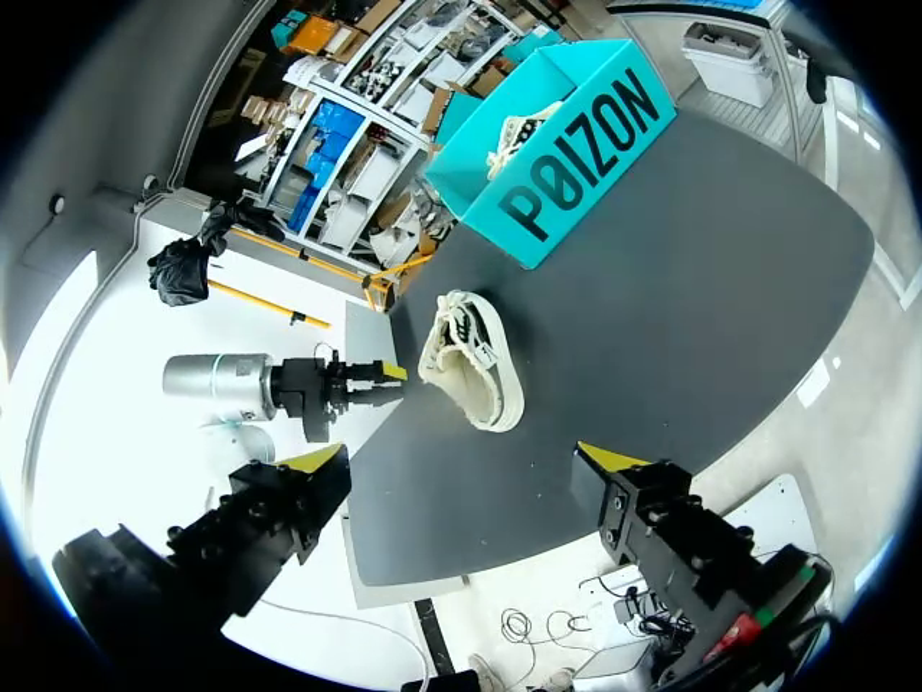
Question: how wide the shoe seen at column 467, row 361 is, in m? Roughly is fine. Tell me briefly.
Answer: About 0.13m.

